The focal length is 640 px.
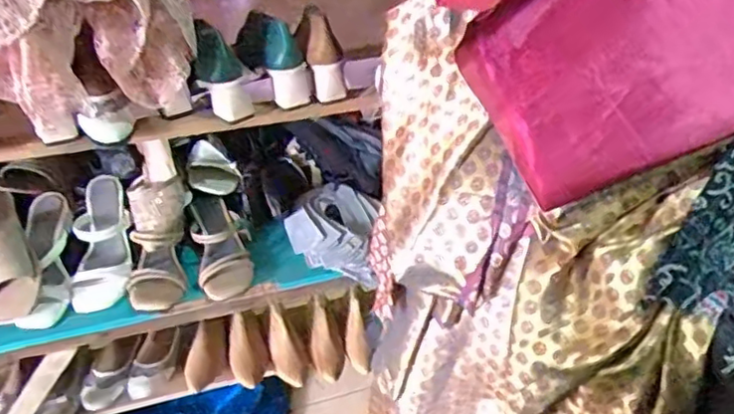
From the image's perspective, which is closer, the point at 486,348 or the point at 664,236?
the point at 664,236

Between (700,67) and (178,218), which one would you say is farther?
(178,218)

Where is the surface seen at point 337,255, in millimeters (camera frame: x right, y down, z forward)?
(-47, 77, 1015)

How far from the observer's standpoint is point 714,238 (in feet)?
2.04

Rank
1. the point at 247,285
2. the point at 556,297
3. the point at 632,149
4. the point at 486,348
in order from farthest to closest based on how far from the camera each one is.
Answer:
the point at 247,285 > the point at 486,348 > the point at 556,297 > the point at 632,149

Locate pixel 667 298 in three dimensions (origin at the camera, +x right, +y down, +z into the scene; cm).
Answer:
(29.4, 8.9, 62.5)

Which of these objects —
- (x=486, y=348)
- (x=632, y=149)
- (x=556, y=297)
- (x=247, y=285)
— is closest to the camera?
(x=632, y=149)

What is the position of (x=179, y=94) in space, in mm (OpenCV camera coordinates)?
(-255, -153, 868)

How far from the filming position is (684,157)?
2.043ft

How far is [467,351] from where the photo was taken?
0.80 metres

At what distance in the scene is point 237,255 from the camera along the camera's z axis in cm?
100.5

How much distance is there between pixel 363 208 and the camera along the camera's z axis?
1.09m

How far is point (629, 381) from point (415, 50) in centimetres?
44.9

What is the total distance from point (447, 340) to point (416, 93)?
317 millimetres

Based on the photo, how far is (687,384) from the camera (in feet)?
2.10

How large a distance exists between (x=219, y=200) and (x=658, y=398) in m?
0.70

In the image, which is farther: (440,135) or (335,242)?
(335,242)

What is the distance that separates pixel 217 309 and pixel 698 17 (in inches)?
29.90

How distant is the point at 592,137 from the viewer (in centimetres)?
63.1

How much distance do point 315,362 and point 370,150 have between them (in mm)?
486

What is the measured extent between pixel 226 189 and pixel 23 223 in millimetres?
324

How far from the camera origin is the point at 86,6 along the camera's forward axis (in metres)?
0.73

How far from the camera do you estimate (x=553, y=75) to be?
69.4 centimetres
